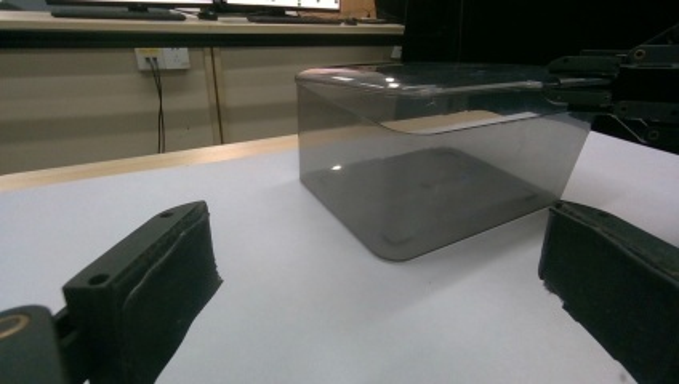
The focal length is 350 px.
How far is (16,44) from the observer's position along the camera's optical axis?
2.615 ft

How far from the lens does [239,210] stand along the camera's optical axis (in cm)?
30.1

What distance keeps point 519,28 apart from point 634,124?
1223 millimetres

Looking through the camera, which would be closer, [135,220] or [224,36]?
[135,220]

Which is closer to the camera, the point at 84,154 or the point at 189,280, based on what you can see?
the point at 189,280

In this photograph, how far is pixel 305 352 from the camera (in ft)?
0.60

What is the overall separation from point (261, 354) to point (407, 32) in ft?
4.51

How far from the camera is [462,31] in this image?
4.536 feet

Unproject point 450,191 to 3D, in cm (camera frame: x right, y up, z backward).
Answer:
(7.6, 0.1, -23.9)

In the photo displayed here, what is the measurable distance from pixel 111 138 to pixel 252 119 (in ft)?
1.77

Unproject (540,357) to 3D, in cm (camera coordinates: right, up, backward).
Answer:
(11.0, -9.1, -18.9)

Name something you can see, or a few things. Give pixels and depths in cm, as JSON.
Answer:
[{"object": "box", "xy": [433, 192], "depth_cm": 23.1}]

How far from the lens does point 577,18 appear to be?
1.07m

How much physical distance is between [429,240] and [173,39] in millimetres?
955

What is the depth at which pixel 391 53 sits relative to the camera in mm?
1761

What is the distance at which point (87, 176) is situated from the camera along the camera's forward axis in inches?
15.14

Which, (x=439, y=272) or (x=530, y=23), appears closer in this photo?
(x=439, y=272)

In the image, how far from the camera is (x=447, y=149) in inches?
8.55
